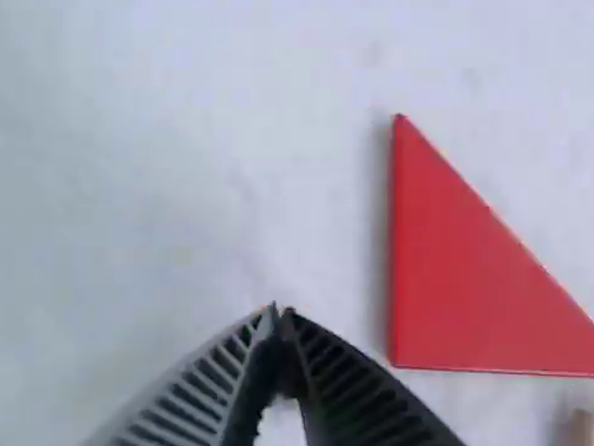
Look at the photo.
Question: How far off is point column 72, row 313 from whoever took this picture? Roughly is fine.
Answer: 0.14 m.

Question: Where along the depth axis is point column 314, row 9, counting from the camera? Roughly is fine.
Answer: 0.16 m.

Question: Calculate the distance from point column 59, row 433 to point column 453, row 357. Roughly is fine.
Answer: 0.10 m.

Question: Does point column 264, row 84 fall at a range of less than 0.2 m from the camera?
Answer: Yes.

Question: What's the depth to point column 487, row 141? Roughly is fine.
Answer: 0.16 m.

